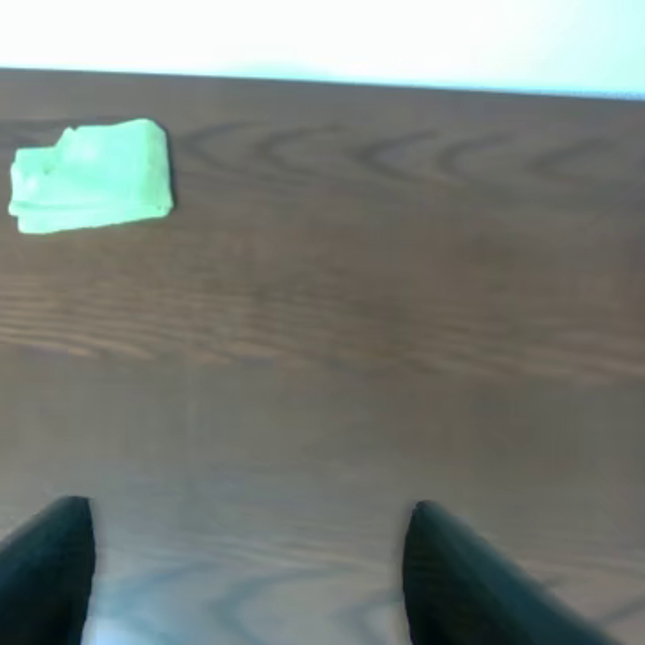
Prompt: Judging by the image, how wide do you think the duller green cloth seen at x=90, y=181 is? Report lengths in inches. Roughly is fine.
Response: I'd put it at 4 in.

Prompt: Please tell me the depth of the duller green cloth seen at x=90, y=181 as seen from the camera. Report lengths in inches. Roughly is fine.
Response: 24 in.

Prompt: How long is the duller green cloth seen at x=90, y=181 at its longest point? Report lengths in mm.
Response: Best guess, 161 mm.

